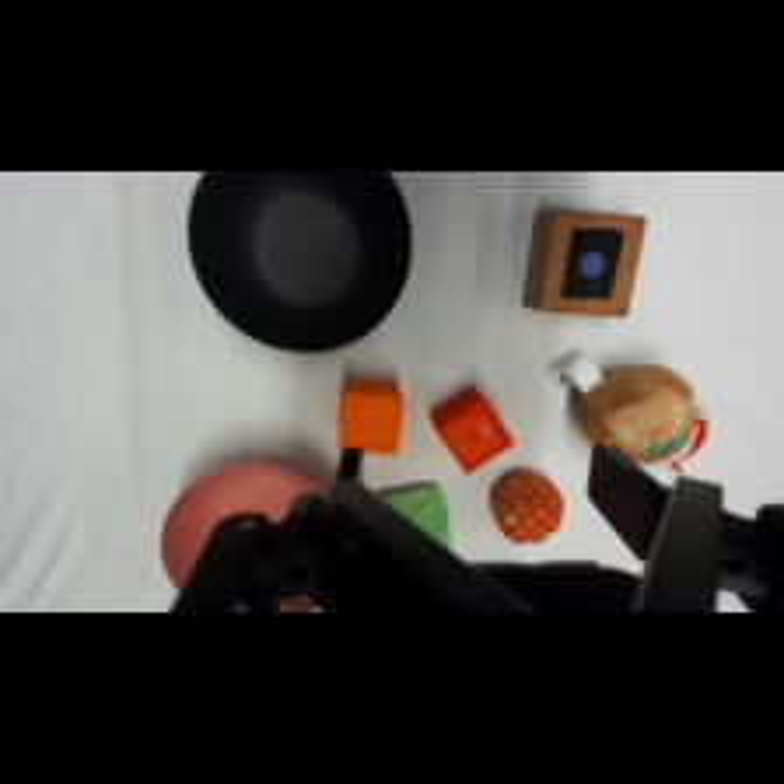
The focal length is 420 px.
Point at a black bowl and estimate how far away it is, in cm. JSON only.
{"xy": [306, 264], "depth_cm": 39.7}
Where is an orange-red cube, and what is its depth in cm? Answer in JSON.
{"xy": [470, 425], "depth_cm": 40.0}
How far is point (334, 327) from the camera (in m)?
0.383
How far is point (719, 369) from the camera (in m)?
0.460
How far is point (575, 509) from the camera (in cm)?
48.9
